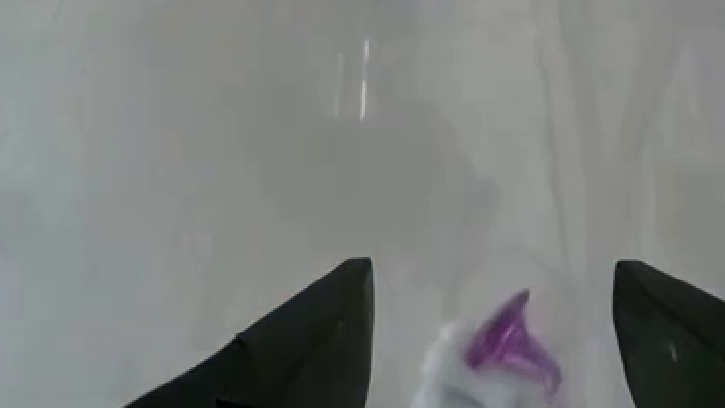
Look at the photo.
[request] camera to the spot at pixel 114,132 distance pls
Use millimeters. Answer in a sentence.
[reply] Measured from the camera, the spot at pixel 114,132 is 210 mm away.
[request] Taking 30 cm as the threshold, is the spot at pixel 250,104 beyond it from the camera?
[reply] no
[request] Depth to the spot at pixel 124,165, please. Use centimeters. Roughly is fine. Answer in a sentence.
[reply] The spot at pixel 124,165 appears at a camera distance of 20 cm.
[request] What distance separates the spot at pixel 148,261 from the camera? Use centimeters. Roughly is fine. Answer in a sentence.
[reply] The estimated depth of the spot at pixel 148,261 from the camera is 18 cm.
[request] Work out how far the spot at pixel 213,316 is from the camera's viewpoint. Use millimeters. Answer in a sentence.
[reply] In this image, the depth of the spot at pixel 213,316 is roughly 173 mm.
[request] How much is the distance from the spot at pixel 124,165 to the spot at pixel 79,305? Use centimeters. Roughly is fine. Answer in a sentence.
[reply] The straight-line distance between the spot at pixel 124,165 and the spot at pixel 79,305 is 4 cm.
